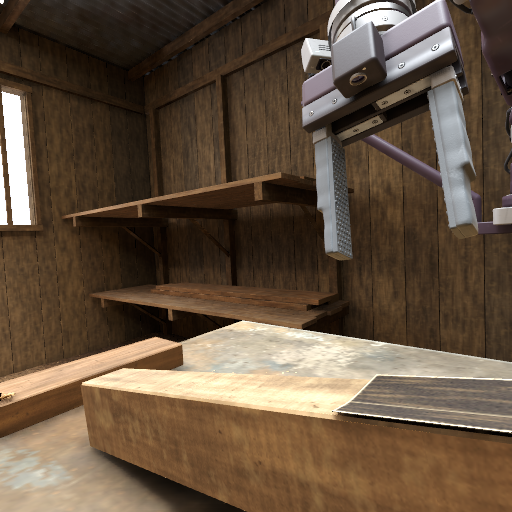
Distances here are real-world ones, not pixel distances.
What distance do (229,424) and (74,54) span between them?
11.983 ft

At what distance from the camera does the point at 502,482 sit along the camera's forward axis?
12.4 centimetres

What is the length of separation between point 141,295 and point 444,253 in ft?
7.305

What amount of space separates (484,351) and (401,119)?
193.7cm

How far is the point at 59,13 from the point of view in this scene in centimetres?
246.5

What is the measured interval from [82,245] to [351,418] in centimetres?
321.9

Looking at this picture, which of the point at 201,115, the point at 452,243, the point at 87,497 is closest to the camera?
the point at 87,497

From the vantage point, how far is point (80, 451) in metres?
0.366

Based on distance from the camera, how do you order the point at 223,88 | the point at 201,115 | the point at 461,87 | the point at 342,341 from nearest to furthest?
the point at 461,87, the point at 342,341, the point at 223,88, the point at 201,115

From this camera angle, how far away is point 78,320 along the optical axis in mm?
2916

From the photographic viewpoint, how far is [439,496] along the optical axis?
0.454ft

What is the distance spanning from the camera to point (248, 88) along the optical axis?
101.81 inches

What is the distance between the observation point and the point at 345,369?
21.80 inches

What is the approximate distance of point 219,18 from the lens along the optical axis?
2490 mm

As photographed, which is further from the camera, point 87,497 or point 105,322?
point 105,322

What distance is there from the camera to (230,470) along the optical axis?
0.222 m

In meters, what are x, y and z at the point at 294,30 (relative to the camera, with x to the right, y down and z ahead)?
(0.265, -1.552, 2.252)

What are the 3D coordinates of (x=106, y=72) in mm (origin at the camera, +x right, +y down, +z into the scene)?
(-1429, -1755, 3129)

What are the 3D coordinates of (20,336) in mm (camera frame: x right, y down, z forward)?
(-1855, 634, 2577)

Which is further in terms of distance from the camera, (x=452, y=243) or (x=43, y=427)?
(x=452, y=243)

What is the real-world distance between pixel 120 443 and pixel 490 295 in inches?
75.95

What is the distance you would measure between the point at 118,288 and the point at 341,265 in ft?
7.176

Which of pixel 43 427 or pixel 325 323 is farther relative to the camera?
pixel 325 323
